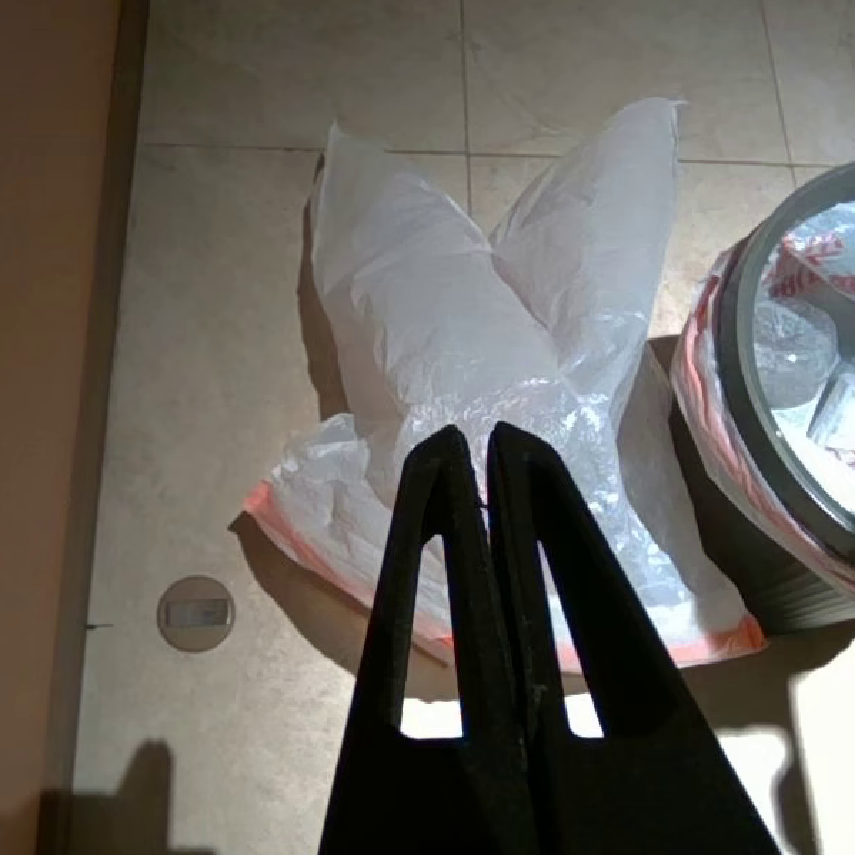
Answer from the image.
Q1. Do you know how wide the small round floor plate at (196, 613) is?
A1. about 6.1 cm

